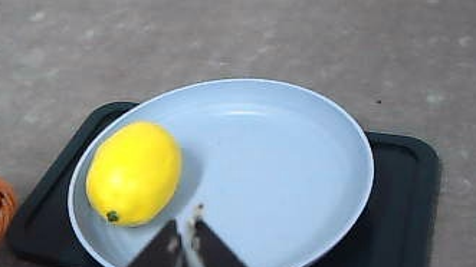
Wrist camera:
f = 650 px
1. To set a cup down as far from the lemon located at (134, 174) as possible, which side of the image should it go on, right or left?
right
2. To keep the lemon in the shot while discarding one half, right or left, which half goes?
right
